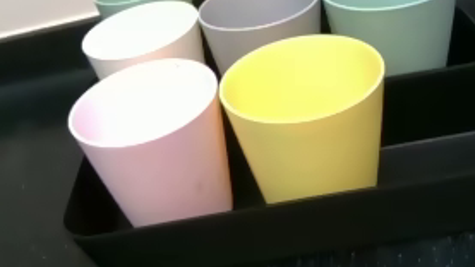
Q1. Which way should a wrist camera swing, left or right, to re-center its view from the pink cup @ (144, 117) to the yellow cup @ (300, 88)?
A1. right

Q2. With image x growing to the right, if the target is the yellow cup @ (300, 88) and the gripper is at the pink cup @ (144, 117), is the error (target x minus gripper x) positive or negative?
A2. positive

